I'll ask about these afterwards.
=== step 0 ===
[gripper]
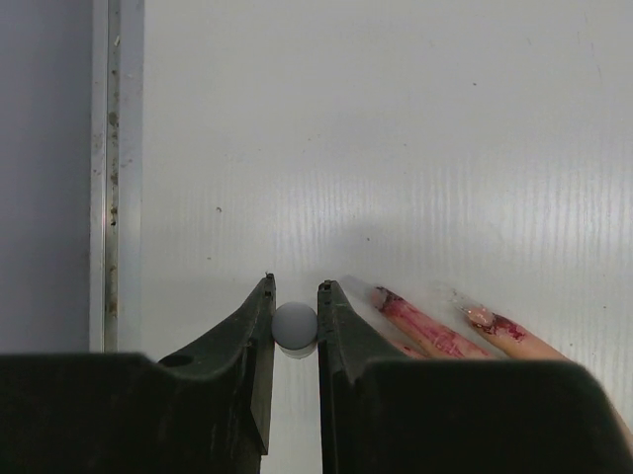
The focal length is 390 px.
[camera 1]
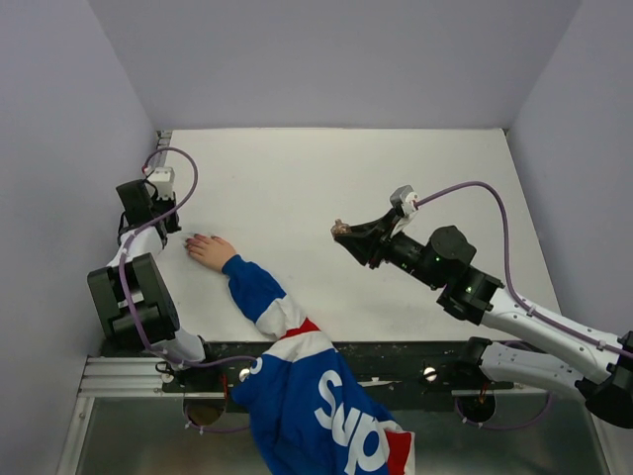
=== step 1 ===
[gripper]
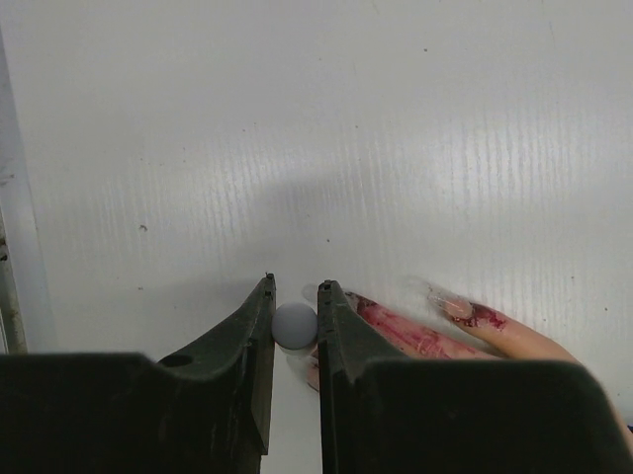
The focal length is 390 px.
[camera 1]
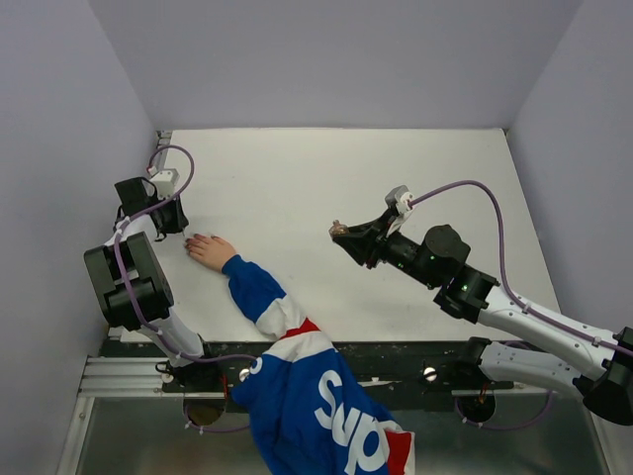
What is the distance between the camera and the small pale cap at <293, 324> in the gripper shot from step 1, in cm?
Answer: About 11.7 centimetres.
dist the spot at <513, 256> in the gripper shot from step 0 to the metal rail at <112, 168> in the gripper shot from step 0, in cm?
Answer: About 24.9 centimetres.
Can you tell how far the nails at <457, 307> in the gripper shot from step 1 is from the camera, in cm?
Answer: About 18.6 centimetres.
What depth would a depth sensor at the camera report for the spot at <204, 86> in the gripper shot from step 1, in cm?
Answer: About 17.9 centimetres.
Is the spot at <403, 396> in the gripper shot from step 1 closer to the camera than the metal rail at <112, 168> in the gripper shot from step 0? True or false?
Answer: True.
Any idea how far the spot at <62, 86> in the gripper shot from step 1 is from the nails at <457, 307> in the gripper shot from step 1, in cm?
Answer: About 21.0 centimetres.
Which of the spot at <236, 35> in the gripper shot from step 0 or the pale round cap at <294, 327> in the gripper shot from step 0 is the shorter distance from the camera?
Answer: The pale round cap at <294, 327> in the gripper shot from step 0.
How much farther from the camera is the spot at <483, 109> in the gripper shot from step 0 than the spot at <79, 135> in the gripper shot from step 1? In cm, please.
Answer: 3.7 centimetres.
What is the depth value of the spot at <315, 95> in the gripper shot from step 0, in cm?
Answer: About 22.0 centimetres.
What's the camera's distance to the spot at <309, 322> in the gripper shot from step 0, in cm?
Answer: About 12.1 centimetres.
